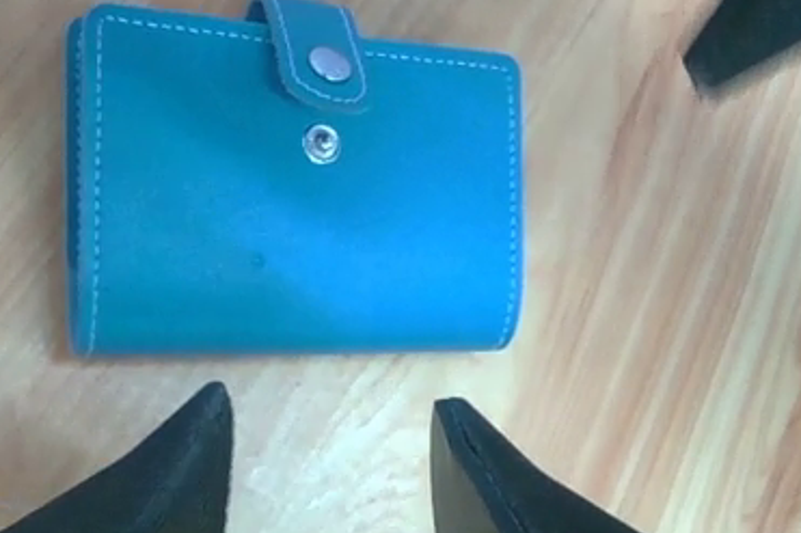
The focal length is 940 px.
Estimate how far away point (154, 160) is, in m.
0.20
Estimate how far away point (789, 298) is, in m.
0.29
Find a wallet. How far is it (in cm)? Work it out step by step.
Pixel: (296, 149)
Opposite edges: (65, 173), (521, 173)
Size in the image = 521 - 65 = 456 px
Real size ~ 10.7 cm
Distance from the camera = focal length * real size / size in the image = 940 * 10.7 / 456 = 22.1 cm
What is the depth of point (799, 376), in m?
0.29
